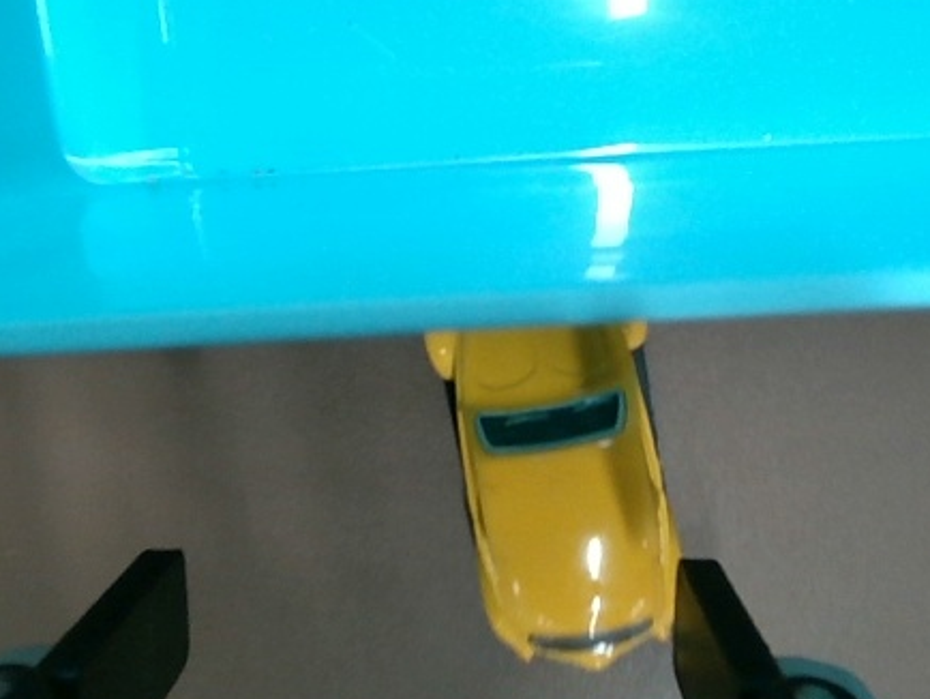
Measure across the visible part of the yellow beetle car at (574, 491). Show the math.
Real span ≈ 4.1 cm
Edges: (467, 509), (660, 477)
Span in the image = √((660 - 467)² + (509 - 477)²) = 196 px
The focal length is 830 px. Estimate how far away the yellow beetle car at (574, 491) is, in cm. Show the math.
Depth = focal length × real span / span in the image = 830 × 4.1 / 196 = 17.4 cm
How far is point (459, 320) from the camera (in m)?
0.098
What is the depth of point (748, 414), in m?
0.199
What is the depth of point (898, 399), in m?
0.197
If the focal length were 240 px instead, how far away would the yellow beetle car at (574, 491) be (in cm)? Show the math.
Depth = focal length × real span / span in the image = 240 × 4.1 / 196 = 5.0 cm
